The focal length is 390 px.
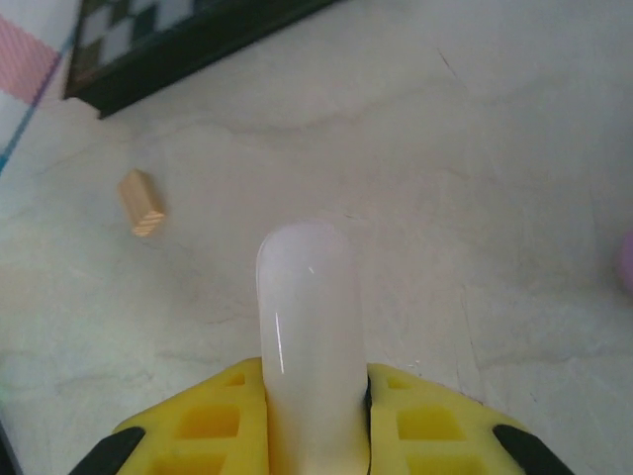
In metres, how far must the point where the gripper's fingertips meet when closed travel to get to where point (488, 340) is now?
0.14

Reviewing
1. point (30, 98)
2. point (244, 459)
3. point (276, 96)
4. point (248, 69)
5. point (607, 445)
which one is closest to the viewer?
point (244, 459)

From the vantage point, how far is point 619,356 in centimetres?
16.9

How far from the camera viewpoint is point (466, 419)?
0.07 meters

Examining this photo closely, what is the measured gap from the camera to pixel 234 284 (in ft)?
0.93

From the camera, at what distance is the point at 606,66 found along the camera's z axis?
0.657 ft

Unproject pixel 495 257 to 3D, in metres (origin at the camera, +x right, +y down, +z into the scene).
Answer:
(0.096, 0.010, 0.203)

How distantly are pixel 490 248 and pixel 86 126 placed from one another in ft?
1.48

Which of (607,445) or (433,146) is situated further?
(433,146)

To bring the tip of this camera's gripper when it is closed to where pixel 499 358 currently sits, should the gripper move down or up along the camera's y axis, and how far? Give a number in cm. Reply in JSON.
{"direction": "down", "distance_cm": 2.4}

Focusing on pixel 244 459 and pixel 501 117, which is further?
pixel 501 117

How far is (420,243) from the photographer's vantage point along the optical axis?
22.4 cm

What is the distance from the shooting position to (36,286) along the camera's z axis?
1.352ft

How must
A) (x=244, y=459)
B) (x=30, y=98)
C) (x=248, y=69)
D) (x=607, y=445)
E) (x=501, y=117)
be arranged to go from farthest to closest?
1. (x=30, y=98)
2. (x=248, y=69)
3. (x=501, y=117)
4. (x=607, y=445)
5. (x=244, y=459)

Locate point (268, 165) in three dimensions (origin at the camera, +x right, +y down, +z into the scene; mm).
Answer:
(-33, -56, 295)

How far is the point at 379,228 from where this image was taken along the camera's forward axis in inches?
9.40

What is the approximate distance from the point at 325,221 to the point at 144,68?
0.25 m

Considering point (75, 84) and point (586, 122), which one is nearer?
point (586, 122)

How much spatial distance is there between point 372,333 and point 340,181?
101 mm

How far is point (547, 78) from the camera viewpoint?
8.38 inches

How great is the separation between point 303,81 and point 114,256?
0.23m

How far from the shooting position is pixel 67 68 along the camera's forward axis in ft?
1.35

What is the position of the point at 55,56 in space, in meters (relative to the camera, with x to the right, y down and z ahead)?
(-0.379, -0.269, 0.569)

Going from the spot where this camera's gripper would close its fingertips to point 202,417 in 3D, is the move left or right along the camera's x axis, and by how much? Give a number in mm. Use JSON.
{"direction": "left", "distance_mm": 21}

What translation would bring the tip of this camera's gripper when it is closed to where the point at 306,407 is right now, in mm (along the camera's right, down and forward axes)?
(-3, -4, -22)

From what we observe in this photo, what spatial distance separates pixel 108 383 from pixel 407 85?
32.8 cm

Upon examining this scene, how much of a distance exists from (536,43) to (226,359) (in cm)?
27.6
